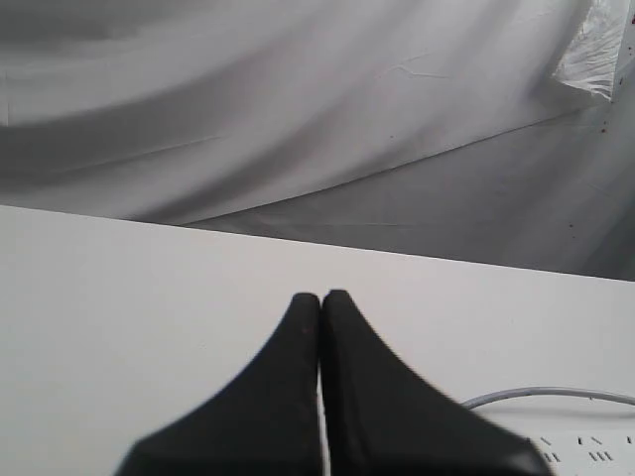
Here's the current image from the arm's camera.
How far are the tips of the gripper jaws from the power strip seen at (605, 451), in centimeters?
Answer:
The power strip seen at (605, 451) is located 33.4 cm from the end effector's fingertips.
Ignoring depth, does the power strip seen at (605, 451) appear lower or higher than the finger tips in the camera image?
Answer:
In the camera image, the power strip seen at (605, 451) appears lower than the finger tips.
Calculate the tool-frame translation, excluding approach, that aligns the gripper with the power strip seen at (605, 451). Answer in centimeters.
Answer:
The in-plane displacement from the gripper axis to the power strip seen at (605, 451) amounts to 20.3 cm to the right and 20.6 cm down.
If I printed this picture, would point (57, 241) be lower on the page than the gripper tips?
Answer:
No.
